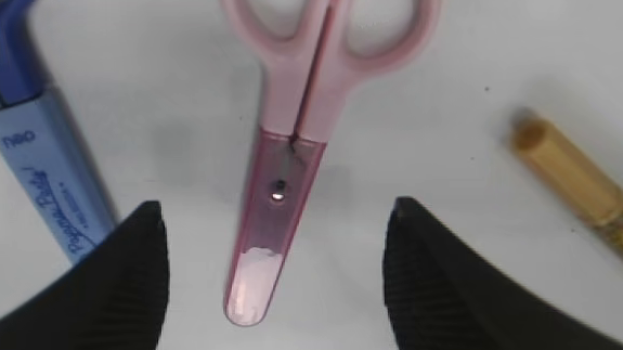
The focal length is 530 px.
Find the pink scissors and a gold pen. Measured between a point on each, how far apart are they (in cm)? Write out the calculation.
Pink scissors: at (303, 80), depth ≈ 13.3 cm
Gold pen: at (569, 178), depth ≈ 14.0 cm
Difference across the image ≈ 7.4 cm
Depth difference = 14.0 - 13.3 = 0.7 cm
Total distance = √(difference across the image² + depth difference²) = √(7.4² + 0.7²) = 7.4 cm
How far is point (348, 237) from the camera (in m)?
0.160
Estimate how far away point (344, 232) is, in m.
0.159
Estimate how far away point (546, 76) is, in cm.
13.9
